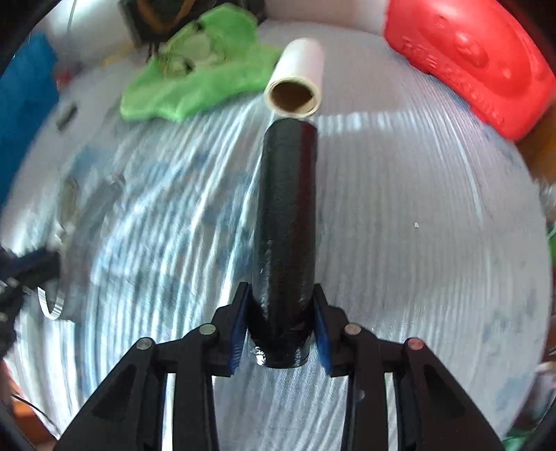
The black roll at pixel [288, 215]: how wide?
=> Best guess: 3.0 centimeters.
Which sits further from the lens, the white roll at pixel [299, 69] or the black roll at pixel [288, 215]?
=> The white roll is farther.
